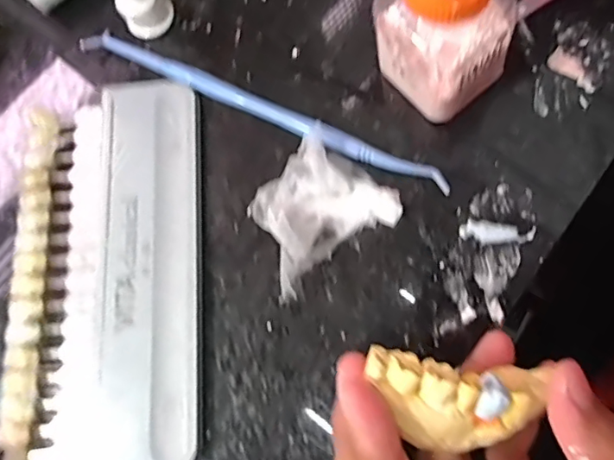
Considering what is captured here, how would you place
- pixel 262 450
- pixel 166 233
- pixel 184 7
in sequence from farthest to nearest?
pixel 184 7 → pixel 166 233 → pixel 262 450

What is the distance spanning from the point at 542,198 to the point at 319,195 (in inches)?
3.50

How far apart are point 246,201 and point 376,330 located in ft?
0.240

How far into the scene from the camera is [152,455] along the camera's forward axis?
20.4 cm

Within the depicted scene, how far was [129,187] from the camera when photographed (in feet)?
0.755

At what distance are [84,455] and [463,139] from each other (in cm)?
17.9

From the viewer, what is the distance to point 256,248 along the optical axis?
0.728ft

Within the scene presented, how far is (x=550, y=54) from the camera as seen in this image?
0.215 metres

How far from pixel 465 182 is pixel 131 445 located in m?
0.152

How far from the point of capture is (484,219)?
206 millimetres

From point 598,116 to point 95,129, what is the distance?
207 millimetres

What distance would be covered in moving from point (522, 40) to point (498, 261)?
0.099 metres

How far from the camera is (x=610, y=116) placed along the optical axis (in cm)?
20.4

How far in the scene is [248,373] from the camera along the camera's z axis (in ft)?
0.693

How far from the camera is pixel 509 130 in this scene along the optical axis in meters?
0.212

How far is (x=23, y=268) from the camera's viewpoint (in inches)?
8.97

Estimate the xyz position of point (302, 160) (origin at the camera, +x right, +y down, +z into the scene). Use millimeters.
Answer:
(-1, -28, 219)

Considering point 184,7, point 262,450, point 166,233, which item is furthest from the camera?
point 184,7

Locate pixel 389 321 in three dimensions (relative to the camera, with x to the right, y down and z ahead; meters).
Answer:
(0.032, 0.034, 0.204)

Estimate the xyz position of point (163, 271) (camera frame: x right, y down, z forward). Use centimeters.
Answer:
(-5.2, 1.5, 22.1)

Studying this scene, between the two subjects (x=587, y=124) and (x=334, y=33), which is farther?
(x=334, y=33)

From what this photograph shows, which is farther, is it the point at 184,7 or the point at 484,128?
the point at 184,7

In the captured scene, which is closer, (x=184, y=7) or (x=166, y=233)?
(x=166, y=233)
